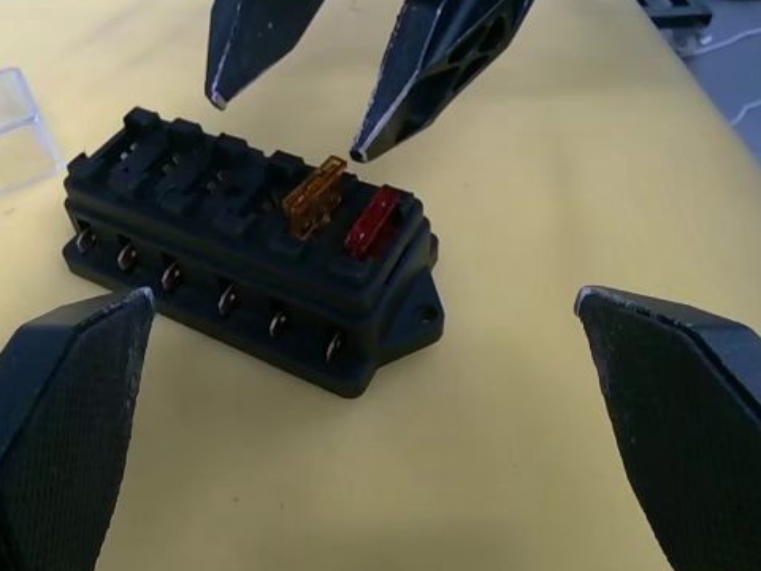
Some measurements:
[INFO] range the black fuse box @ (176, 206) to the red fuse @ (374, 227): 4.9 centimeters
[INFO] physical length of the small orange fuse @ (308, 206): 1.7 centimeters
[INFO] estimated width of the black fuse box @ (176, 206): 4.9 centimeters
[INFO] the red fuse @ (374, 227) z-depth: 13.7 centimeters
